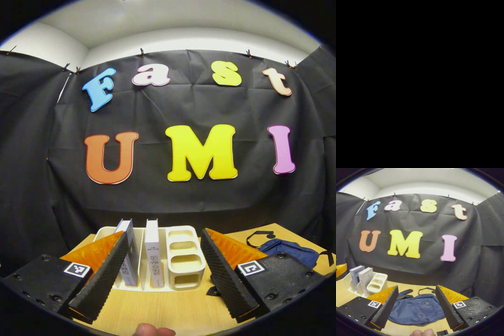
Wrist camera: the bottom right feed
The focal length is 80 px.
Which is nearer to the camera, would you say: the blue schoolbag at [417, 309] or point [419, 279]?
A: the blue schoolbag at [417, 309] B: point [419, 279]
A
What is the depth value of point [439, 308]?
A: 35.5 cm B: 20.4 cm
A
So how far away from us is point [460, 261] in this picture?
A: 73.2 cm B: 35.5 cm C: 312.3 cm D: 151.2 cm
A
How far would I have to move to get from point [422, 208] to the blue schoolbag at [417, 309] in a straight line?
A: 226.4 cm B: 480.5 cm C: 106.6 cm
C
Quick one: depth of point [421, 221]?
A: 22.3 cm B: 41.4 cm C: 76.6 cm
C
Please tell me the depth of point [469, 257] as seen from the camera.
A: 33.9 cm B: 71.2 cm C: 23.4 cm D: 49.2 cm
B
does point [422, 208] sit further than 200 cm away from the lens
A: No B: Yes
A
